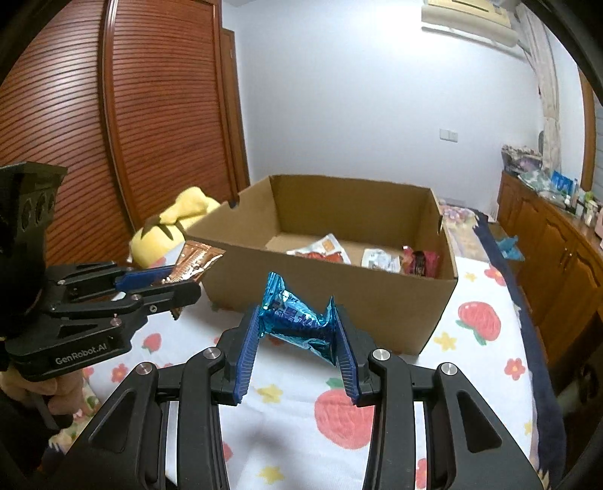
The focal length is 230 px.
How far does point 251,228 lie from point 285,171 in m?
2.00

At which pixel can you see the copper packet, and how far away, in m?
(194, 260), 0.166 m

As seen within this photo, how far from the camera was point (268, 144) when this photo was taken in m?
2.15

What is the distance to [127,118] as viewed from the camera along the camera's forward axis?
2.010 ft

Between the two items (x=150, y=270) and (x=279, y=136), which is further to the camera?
(x=279, y=136)

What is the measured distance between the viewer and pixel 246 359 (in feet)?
0.27

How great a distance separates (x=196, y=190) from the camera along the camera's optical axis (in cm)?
77.1

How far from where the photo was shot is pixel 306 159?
2.11 metres

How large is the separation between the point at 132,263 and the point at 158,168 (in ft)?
1.43

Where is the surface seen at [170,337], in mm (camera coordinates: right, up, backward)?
(-176, -124, -278)

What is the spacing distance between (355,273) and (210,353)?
142mm

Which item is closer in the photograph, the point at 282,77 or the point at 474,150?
the point at 474,150

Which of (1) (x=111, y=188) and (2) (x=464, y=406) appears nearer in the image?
(2) (x=464, y=406)

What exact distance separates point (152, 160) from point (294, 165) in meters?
1.58

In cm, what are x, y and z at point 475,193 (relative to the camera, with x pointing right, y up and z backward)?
(164.1, 50.6, -160.2)

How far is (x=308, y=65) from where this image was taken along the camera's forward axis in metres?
1.57

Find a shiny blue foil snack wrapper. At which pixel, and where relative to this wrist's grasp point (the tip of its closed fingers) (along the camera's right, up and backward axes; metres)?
(298, 317), offset (0.000, 0.003, 0.017)

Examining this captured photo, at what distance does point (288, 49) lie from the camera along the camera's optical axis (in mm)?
1526

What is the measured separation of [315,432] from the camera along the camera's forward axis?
0.560 feet
